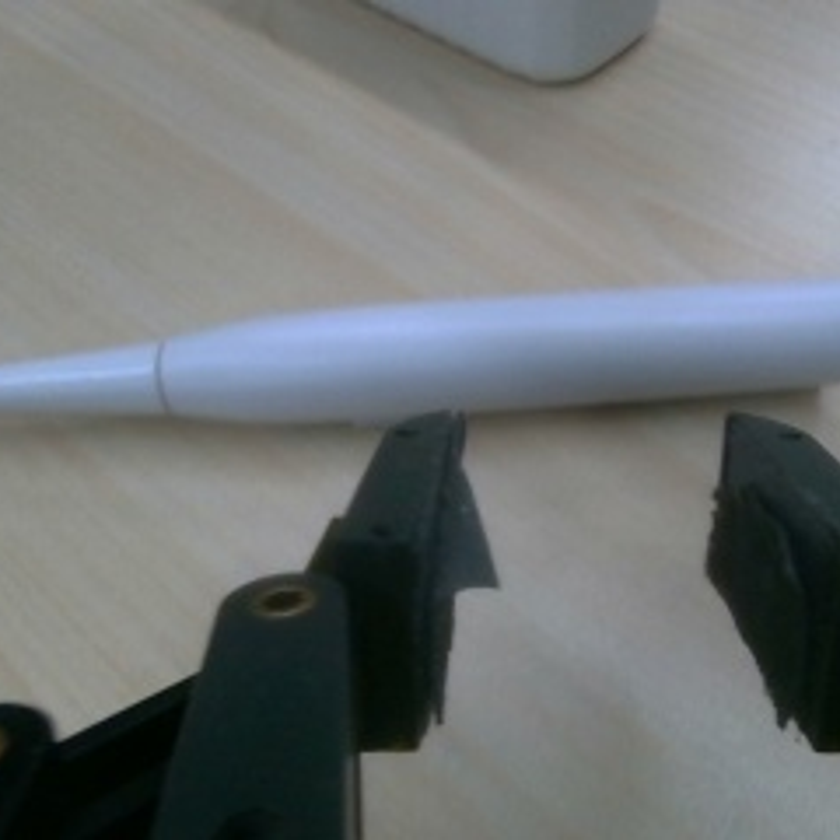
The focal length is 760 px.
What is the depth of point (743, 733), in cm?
14.0
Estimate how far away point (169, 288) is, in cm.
19.1
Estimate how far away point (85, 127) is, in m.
0.22
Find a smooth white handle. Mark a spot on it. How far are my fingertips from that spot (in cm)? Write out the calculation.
Where the fingertips would meet: at (580, 464), depth ≈ 11.2 cm
Smooth white handle: at (621, 344), depth ≈ 16.4 cm
Forward = object depth - fingertip depth = 16.4 - 11.2 = 5.2 cm
Right of the fingertips ≈ 1.3 cm
Down from the fingertips ≈ -2.3 cm
Straight-line distance = √(forward² + right² + down²) = √(5.2² + 1.3² + (-2.3)²) = 5.8 cm
